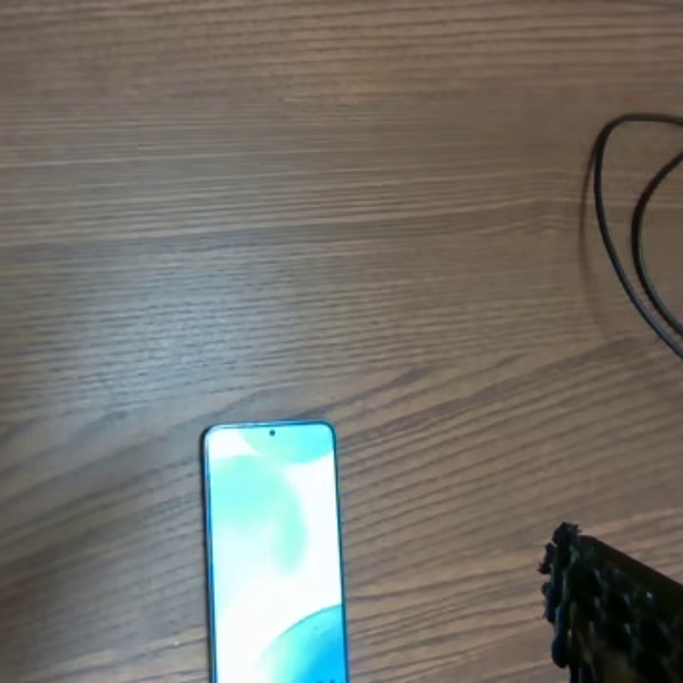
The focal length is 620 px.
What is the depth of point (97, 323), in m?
0.33
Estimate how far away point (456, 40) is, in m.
0.42
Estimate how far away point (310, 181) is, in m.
0.37
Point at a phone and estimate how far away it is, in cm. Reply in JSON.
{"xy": [279, 638], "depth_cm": 32.7}
